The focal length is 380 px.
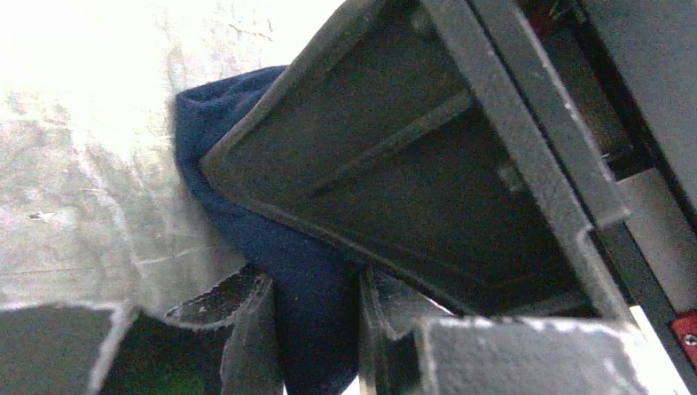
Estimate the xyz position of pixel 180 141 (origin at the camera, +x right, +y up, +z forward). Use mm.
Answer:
(-45, 15, 102)

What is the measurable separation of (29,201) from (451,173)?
0.084 m

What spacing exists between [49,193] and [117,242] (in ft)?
0.065

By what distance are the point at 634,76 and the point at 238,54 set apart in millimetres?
104

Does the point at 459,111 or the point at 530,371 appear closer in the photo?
the point at 530,371

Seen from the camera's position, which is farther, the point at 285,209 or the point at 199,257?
the point at 199,257

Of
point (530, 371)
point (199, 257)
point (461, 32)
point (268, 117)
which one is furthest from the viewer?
point (199, 257)

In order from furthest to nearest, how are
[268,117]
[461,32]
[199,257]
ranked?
1. [199,257]
2. [268,117]
3. [461,32]

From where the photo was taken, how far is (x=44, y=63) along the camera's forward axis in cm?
7.3

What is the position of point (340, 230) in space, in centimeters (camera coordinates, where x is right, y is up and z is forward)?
(-0.2, -0.8, 9.2)

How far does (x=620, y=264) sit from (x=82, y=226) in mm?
113

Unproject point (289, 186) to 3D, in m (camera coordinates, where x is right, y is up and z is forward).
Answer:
(-0.015, 0.003, 0.094)

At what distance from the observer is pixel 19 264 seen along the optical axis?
7.4 cm

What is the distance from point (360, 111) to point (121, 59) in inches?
2.27

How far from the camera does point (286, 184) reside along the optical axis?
94 mm

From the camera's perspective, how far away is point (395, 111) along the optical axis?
73mm

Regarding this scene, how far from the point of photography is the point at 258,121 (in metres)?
0.088

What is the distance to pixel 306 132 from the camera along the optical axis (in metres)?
0.085

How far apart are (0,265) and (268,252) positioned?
0.055 metres

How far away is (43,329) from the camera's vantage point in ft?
0.107

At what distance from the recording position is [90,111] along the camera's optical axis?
3.24 inches

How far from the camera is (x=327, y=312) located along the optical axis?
0.074m

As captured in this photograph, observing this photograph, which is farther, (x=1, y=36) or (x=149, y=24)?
(x=149, y=24)
